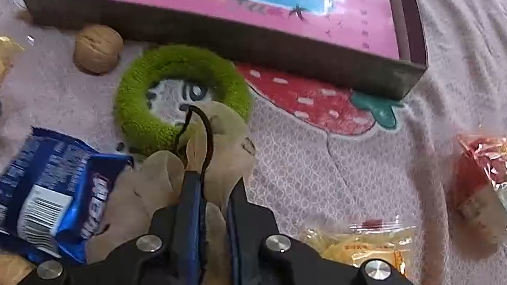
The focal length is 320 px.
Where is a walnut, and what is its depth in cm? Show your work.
Pixel: (98, 47)
Edge pixels: (93, 75), (102, 24)
Apparent size = √((102 − 93)² + (75 − 24)²) = 52 px
Actual size ≈ 3.4 cm
Distance from the camera = focal length × actual size ÷ apparent size = 320 × 3.4 ÷ 52 = 20.9 cm
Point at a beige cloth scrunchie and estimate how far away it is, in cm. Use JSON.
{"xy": [218, 144], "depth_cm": 12.2}
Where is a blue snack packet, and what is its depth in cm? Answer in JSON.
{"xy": [49, 198], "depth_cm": 12.7}
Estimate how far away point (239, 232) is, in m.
0.085
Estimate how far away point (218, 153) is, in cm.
11.9
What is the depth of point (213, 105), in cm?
13.8
